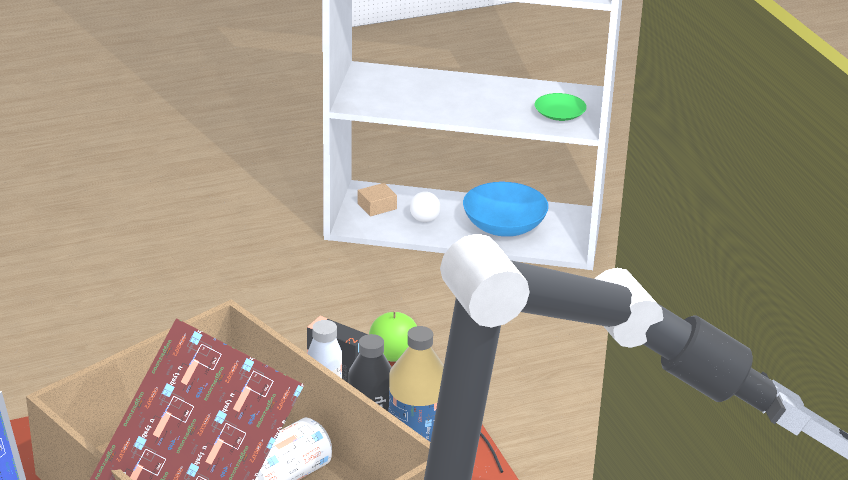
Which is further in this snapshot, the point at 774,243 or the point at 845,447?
the point at 774,243

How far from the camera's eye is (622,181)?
398.9 centimetres

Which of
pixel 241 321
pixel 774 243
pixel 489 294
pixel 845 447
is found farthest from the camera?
pixel 241 321

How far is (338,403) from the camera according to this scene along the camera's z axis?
2088mm

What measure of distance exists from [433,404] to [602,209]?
1.897 m

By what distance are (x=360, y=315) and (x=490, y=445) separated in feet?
4.536

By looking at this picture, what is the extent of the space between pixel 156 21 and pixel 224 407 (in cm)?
280.0

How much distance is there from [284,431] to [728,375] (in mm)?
567

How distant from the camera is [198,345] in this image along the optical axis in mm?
1958

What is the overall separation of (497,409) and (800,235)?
4.532ft

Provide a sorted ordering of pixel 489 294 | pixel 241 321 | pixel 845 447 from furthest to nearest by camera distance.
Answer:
pixel 241 321 → pixel 845 447 → pixel 489 294

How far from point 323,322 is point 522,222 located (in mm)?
1686

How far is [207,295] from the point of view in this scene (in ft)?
11.712

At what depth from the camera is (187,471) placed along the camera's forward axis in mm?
1942

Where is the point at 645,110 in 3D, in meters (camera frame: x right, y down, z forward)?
(0.289, -0.169, 2.276)

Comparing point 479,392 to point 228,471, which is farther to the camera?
point 228,471

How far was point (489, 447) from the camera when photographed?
2161 millimetres

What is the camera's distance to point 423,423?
6.751 ft

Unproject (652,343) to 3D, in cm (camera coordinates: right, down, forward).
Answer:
(23.4, 10.6, 179.2)

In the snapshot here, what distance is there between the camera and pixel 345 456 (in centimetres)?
212.0

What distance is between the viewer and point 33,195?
12.701 feet

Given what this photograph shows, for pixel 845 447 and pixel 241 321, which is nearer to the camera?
pixel 845 447

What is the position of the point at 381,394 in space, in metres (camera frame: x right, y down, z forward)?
(-0.051, 0.186, 2.098)
